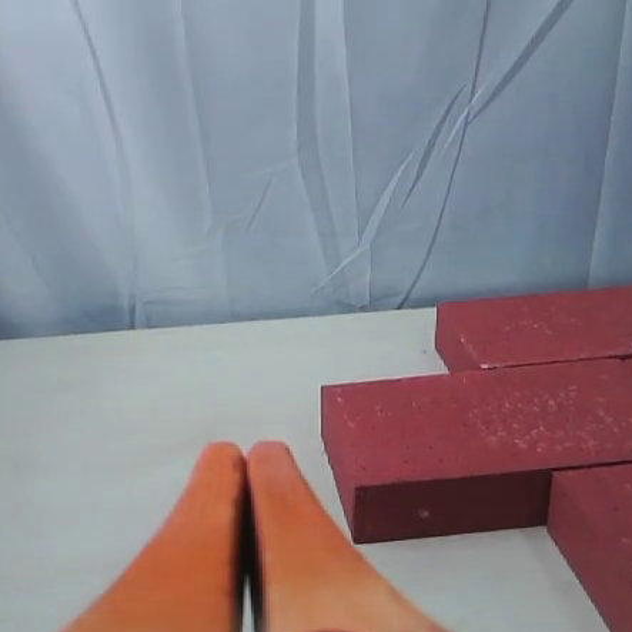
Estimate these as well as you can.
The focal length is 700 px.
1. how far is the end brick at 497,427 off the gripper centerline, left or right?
It comes to 0.179 meters right.
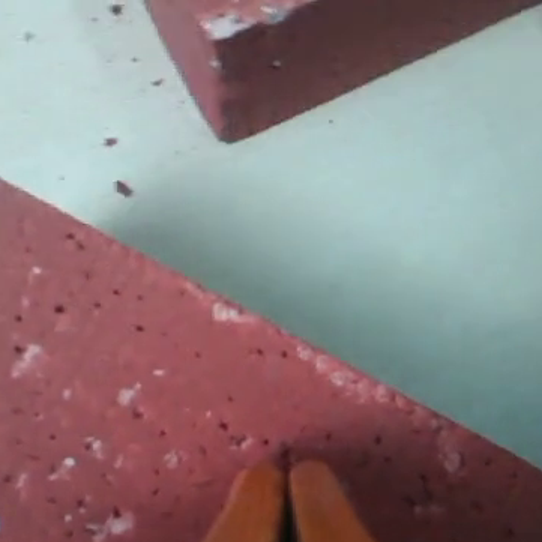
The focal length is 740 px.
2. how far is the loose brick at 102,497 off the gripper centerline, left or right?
It comes to 0.030 meters left.
